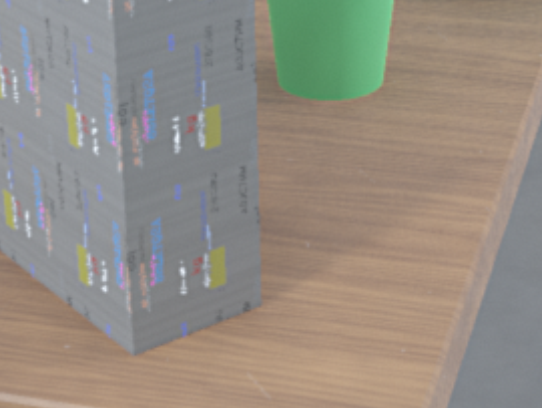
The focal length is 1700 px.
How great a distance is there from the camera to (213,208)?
632mm

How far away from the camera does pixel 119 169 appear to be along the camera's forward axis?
23.63 inches

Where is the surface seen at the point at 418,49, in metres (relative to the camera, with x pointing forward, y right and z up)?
(0.897, 0.077, 0.081)

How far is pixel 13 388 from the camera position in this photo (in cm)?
61.7

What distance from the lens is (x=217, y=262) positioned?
643mm

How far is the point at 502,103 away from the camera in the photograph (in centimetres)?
83.4

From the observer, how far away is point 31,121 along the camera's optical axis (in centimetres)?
64.8

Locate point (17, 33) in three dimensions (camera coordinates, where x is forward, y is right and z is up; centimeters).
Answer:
(63.5, -9.6, 6.4)

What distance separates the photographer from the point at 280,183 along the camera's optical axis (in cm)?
76.1

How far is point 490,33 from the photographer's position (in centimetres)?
91.5

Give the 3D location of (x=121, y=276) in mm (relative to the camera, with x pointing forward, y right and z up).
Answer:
(623, -55, -27)

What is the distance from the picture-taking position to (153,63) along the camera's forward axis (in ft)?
1.935
